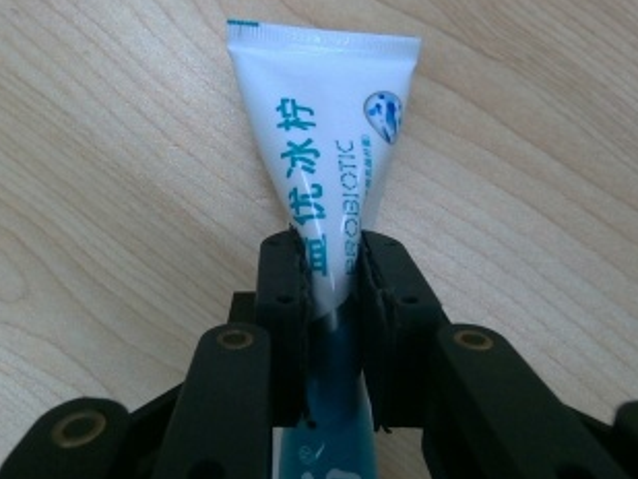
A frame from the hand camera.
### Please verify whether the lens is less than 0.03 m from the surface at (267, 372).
No.

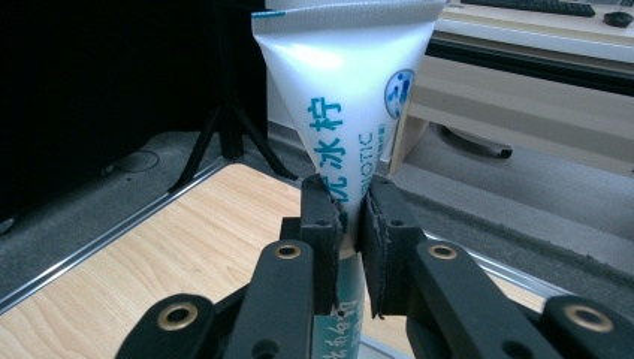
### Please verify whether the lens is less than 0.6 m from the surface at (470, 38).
No.

